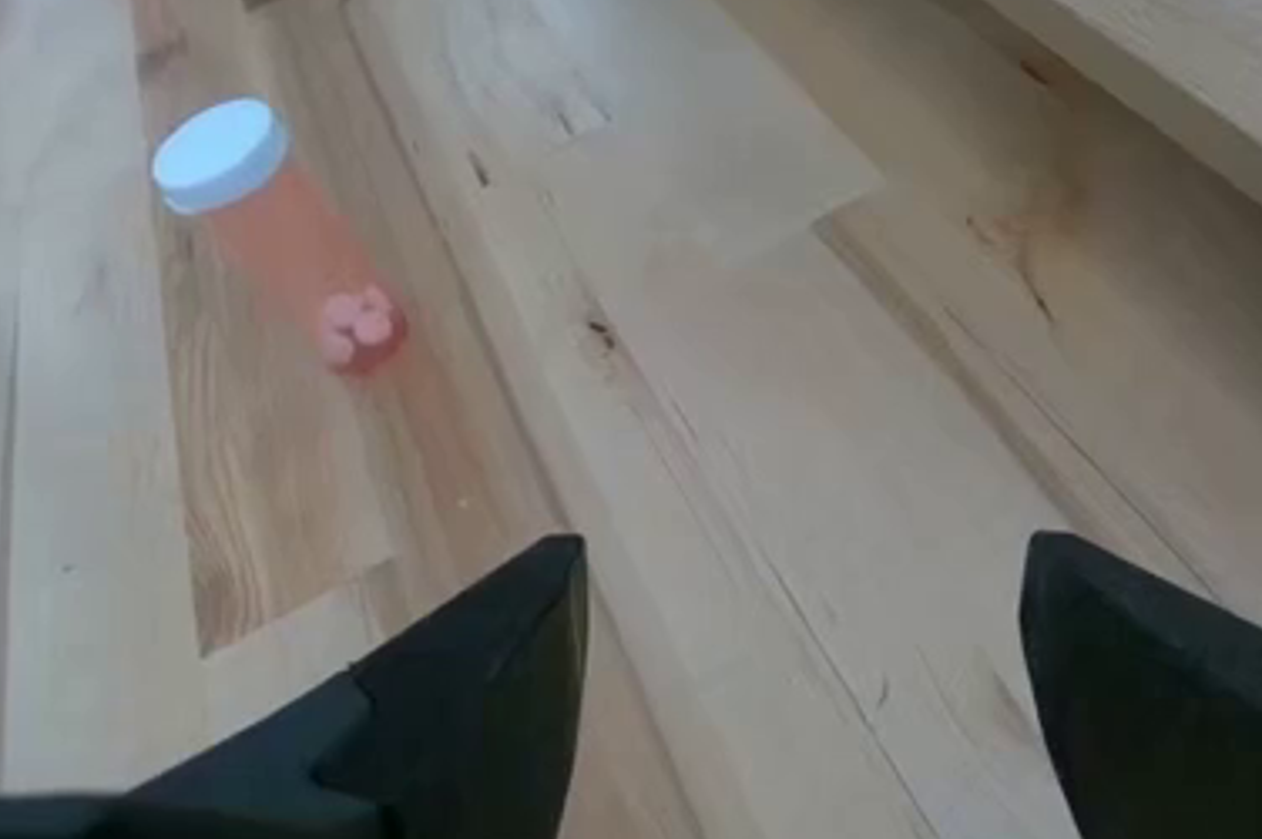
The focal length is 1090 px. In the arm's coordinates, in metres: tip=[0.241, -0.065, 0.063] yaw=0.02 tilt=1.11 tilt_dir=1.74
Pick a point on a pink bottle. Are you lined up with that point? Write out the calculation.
Pink bottle: pixel (233, 182)
Spot straight below the gripper: (923, 829)
Error right in the picture ~ -0.114 m
Error up in the picture ~ 0.115 m
Picture right, in the arm's axes = (cos(yaw), sin(yaw)) = (cos(0.02), sin(0.02)) = (1.000, 0.020)
Picture up, in the arm's axes = (-sin(yaw), cos(yaw)) = (-0.020, 1.000)
Move = error right * picture right + error up * picture up = -0.114 * (1.000, 0.020) + 0.115 * (-0.020, 1.000) = (-0.116, 0.113) m
Goal = tip + move = (0.241, -0.065) + (-0.116, 0.113) = (0.125, 0.048) m
Length of the move = sqrt((-0.116)**2 + 0.113**2) = 0.162 m
Lined up (within 0.02 m)? 0.162 >= 0.02, so no
